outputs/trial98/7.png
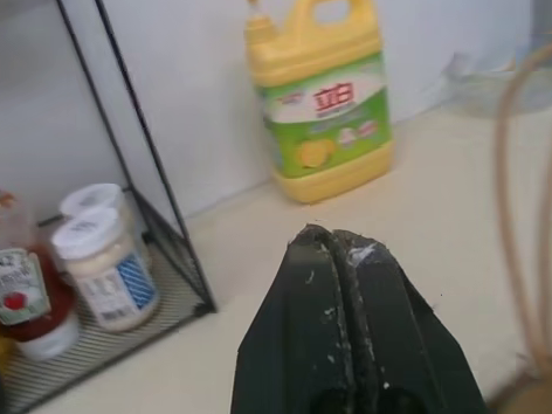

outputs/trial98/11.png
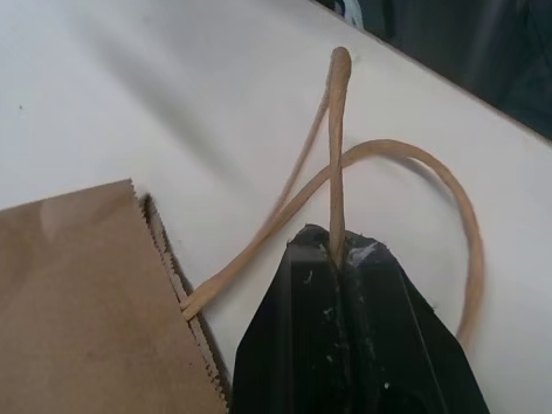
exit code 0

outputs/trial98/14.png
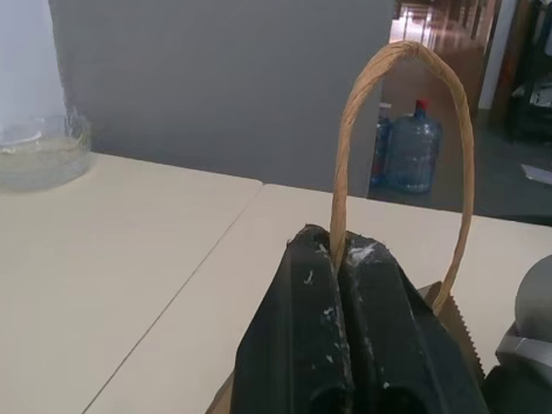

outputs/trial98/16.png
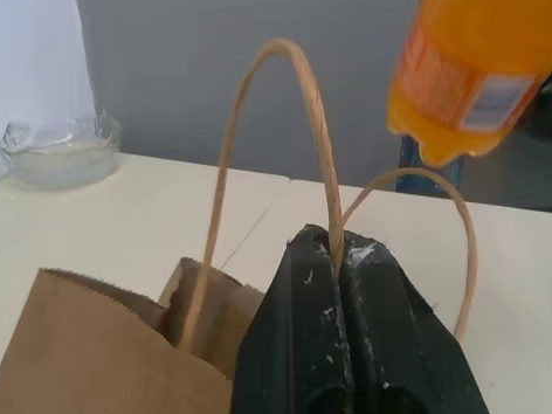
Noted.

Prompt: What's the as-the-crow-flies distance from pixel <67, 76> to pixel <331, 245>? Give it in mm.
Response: 849

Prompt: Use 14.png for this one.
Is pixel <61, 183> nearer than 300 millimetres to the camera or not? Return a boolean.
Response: false

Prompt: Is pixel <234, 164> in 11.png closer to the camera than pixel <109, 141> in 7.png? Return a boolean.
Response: true

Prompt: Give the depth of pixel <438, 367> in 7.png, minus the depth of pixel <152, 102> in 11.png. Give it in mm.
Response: -151

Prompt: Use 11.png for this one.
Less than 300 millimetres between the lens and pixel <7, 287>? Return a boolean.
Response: true

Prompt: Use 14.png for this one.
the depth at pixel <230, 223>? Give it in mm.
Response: 581

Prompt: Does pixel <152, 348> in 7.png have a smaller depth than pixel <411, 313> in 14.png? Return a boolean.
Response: false

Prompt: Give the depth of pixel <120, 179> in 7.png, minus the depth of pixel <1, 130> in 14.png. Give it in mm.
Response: -186

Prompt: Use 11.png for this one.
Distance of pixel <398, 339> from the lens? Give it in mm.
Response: 63

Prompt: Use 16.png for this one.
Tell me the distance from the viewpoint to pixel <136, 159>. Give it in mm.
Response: 758

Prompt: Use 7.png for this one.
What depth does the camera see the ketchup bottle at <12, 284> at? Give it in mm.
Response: 388

